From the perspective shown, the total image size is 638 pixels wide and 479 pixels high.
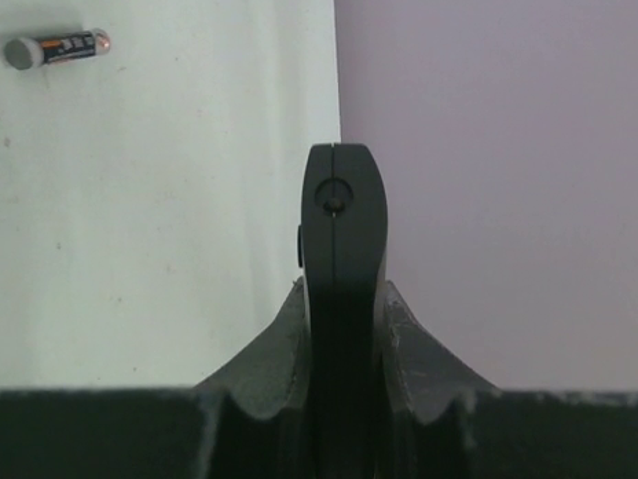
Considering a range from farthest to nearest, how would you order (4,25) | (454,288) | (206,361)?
(454,288) > (206,361) > (4,25)

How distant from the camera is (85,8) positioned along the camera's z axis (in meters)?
0.20

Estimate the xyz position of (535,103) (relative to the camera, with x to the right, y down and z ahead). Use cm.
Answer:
(27.7, -17.3, 65.9)

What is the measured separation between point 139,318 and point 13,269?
2.96 inches

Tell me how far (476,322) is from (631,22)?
434 millimetres

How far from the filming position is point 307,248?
0.09 metres

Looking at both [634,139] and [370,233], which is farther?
[634,139]

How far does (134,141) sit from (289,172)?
0.732ft

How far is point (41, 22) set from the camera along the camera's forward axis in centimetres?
18.3

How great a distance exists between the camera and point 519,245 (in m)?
0.71

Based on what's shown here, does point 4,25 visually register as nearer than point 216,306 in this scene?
Yes

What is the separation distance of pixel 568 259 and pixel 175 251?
584 millimetres

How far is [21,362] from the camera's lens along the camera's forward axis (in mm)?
180

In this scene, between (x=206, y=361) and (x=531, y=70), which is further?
(x=531, y=70)

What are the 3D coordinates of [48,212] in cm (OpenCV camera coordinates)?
(-9.2, -0.9, 19.0)

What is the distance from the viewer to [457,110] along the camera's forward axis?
68.6 cm

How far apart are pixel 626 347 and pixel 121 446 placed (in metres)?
0.81

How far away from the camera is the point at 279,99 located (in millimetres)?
426

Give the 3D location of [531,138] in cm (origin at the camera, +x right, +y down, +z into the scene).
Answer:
(27.5, -13.1, 67.1)

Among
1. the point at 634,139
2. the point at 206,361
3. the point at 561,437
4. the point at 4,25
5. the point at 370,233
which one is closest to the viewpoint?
the point at 561,437

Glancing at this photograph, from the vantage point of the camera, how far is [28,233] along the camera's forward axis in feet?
0.60

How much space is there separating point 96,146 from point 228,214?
12.9cm

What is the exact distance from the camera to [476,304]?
2.436ft
